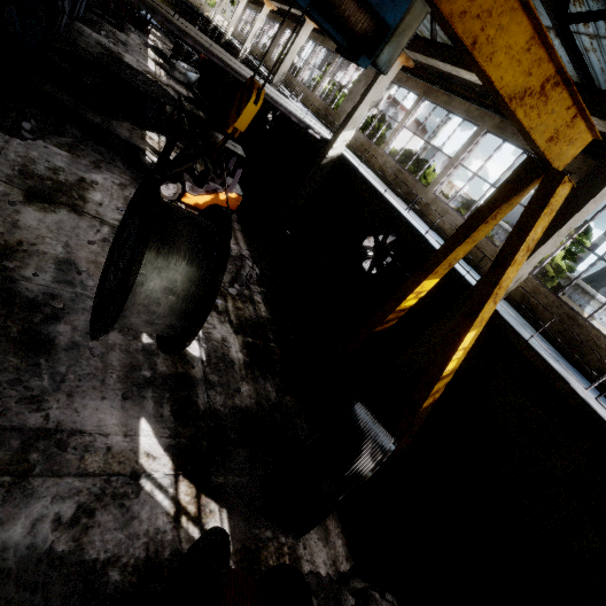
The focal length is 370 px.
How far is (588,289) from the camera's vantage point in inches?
1789

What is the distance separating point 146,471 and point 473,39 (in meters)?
6.72

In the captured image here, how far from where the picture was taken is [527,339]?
7.18 m

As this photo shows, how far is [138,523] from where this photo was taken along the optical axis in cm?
464

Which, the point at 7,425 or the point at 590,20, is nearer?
the point at 7,425

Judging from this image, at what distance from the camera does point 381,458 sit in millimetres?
4992

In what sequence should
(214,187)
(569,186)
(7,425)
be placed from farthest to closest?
(214,187)
(569,186)
(7,425)

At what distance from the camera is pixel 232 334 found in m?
8.58

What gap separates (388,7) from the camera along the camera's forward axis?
3319mm

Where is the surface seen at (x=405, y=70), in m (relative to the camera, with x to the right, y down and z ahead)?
(4.67, -10.48, 16.43)

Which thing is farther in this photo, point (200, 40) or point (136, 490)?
point (200, 40)

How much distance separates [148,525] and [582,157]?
12.5 meters

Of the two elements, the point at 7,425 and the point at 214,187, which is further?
the point at 214,187

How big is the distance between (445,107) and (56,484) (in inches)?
629

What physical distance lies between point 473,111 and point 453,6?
35.6 ft

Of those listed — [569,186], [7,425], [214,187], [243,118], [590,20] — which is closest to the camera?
[243,118]

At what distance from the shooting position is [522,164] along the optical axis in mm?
5809

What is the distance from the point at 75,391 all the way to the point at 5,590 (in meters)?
2.38

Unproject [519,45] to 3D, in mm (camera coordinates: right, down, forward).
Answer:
(2516, -2987, 4166)

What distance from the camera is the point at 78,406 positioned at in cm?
531

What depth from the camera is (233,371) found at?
25.2 ft

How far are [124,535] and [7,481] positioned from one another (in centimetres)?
142

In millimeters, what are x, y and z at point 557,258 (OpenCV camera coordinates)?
(17300, -3000, 24187)
